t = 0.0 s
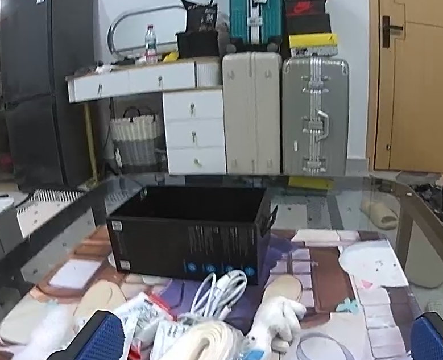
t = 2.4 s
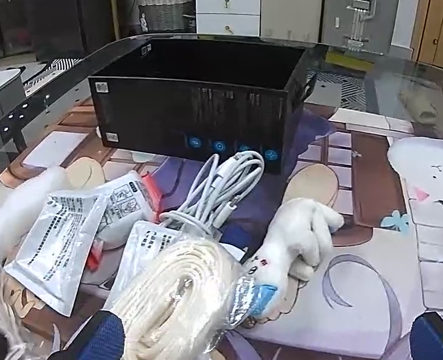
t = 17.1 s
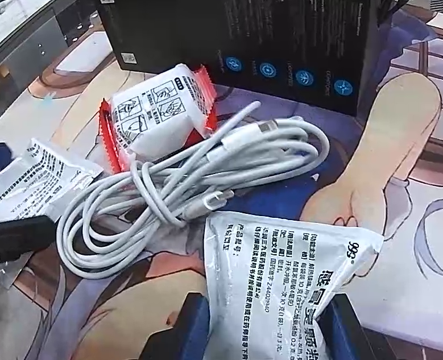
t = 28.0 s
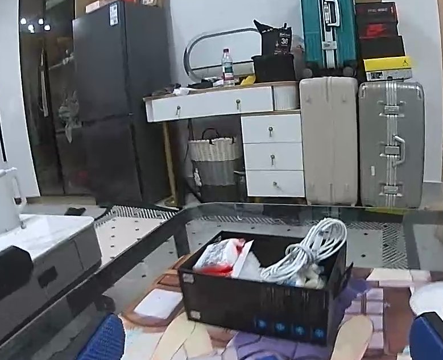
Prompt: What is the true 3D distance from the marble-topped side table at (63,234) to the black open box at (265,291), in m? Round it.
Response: 0.9

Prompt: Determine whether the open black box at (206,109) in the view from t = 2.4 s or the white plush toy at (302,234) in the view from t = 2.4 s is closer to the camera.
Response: white plush toy

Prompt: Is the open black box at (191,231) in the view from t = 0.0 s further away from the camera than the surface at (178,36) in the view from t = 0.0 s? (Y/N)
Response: N.

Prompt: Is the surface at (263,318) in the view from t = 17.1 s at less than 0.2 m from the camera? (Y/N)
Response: Y.

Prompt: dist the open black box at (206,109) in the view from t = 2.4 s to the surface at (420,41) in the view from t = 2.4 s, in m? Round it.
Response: 2.1

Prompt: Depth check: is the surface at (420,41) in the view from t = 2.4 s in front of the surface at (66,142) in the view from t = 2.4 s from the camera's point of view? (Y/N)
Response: N.

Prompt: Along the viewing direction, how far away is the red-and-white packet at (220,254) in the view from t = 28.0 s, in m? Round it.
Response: 0.4

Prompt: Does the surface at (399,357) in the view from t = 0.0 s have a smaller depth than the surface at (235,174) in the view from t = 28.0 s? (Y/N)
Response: Y.

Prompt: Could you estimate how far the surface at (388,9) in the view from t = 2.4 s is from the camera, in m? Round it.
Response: 1.3

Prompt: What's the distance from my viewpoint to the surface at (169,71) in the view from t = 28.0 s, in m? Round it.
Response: 2.5

